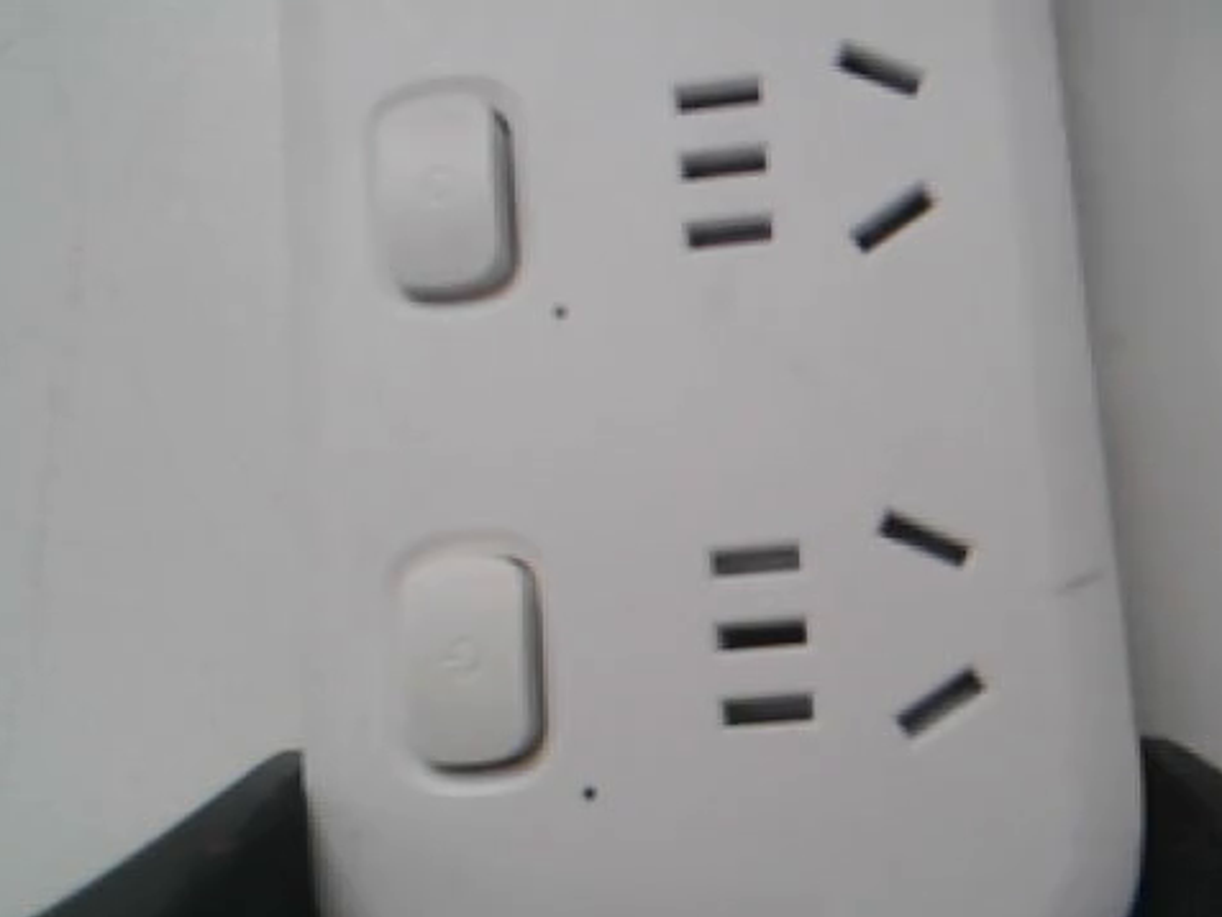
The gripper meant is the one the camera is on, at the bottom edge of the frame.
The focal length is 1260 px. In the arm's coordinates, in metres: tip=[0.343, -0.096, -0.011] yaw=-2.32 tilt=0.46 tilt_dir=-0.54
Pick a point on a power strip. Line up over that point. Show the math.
Power strip: pixel (721, 721)
Spot straight below the gripper: (730, 891)
Error right in the image ≈ 0.001 m
Error up in the image ≈ 0.017 m
Image right, in the arm's axes = (cos(yaw), sin(yaw)) = (cos(-2.32), sin(-2.32)) = (-0.681, -0.732)
Image up, in the arm's axes = (-sin(yaw), cos(yaw)) = (0.732, -0.681)
Move = error right × image right + error up × image up = 0.001 × (-0.681, -0.732) + 0.017 × (0.732, -0.681) = (0.012, -0.012) m
Goal = tip + move = (0.343, -0.096) + (0.012, -0.012) = (0.355, -0.108) m
Length of the move = √(0.012² + (-0.012)²) = 0.017 m
Lined up before the move (within 0.02 m)? 0.017 < 0.02, so yes
